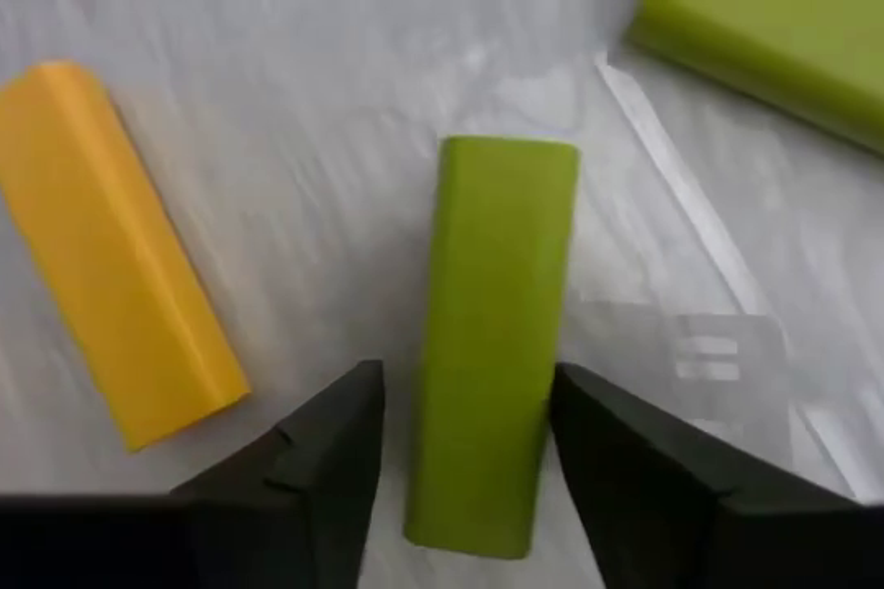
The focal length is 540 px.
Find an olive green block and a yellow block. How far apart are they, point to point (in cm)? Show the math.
Olive green block: pixel (490, 328), depth ≈ 8.2 cm
Yellow block: pixel (105, 246), depth ≈ 9.5 cm
Offset in the image plane ≈ 6.8 cm
Depth offset = 9.5 - 8.2 = 1.3 cm
Total distance = sqrt(offset in the image plane^2 + depth offset^2) = sqrt(6.8^2 + 1.3^2) = 6.9 cm
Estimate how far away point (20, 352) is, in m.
0.10
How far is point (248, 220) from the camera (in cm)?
9.7
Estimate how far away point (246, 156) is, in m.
0.10
